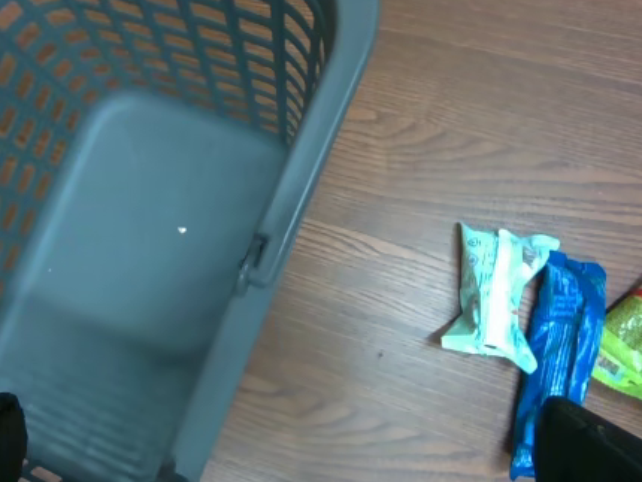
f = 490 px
Operator: Check which is nearer my gripper tips — the teal packet @ <496, 285> or the basket @ <93, 218>.
Robot: teal packet
